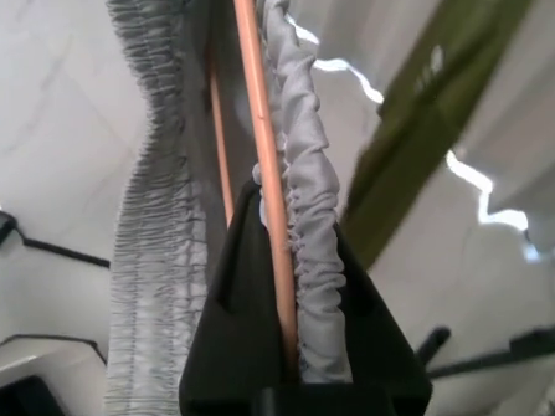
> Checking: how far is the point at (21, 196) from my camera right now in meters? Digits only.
1.12
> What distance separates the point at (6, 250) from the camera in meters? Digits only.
1.03
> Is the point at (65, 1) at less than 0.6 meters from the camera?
No.
